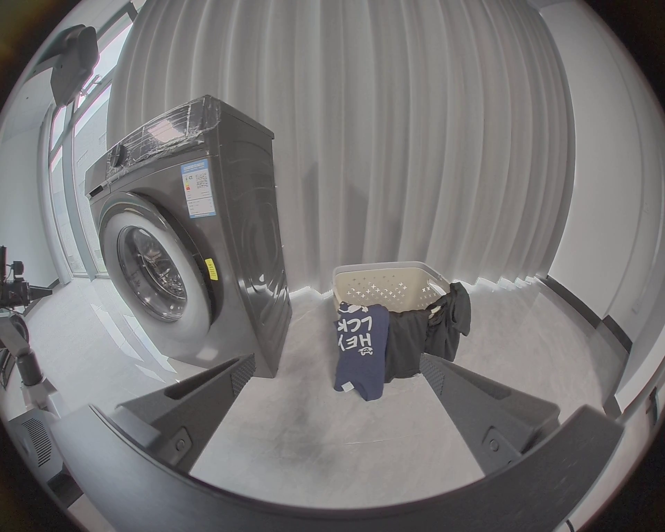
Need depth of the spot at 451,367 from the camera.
Looks like 7.6 cm.
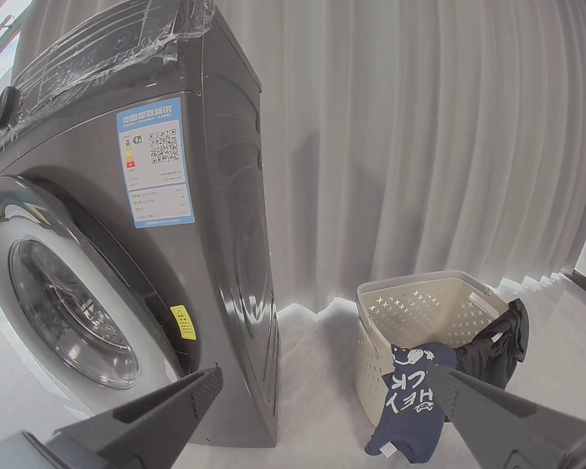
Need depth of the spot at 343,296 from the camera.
Looks like 98.6 cm.
